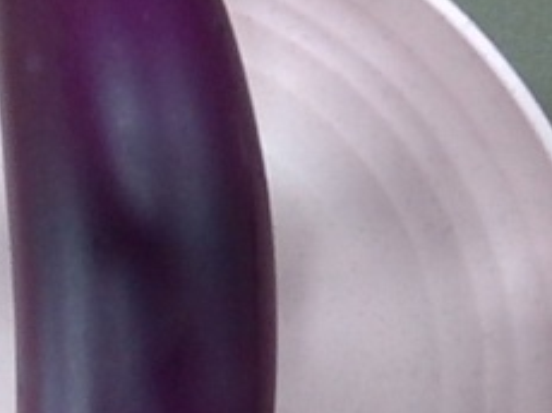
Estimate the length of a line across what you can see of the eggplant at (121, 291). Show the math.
True span ≈ 3.8 cm
Endpoints: (16, 294), (272, 288)
Span in pixels = √((272 − 16)² + (294 − 288)²) = 256 px
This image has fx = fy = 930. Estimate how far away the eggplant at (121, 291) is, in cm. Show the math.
Distance = focal length × true span ÷ span in pixels = 930 × 3.8 ÷ 256 = 13.8 cm
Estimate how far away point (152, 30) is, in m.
0.129
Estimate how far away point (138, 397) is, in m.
0.129
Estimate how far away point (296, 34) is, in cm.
17.1
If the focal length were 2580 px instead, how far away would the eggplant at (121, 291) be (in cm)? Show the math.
Distance = focal length × true span ÷ span in pixels = 2580 × 3.8 ÷ 256 = 38.3 cm
